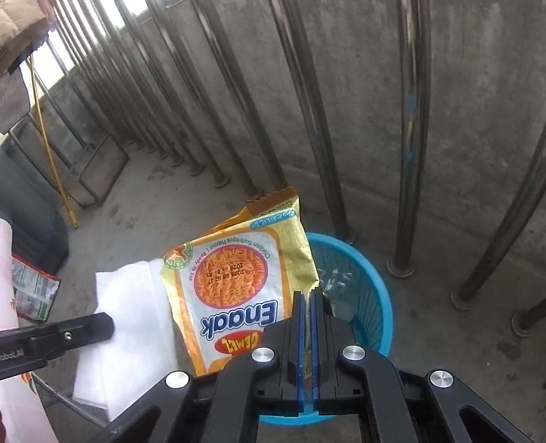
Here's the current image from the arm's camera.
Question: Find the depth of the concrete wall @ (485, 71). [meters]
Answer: 0.248 meters.

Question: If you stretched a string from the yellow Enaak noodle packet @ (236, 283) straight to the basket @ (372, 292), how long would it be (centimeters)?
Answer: 23.7 centimeters.

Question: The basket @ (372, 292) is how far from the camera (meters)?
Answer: 0.316 meters.

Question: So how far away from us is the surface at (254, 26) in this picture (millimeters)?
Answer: 446 millimeters.

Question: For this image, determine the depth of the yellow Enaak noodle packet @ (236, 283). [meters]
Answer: 0.131 meters.

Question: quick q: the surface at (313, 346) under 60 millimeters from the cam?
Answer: No.

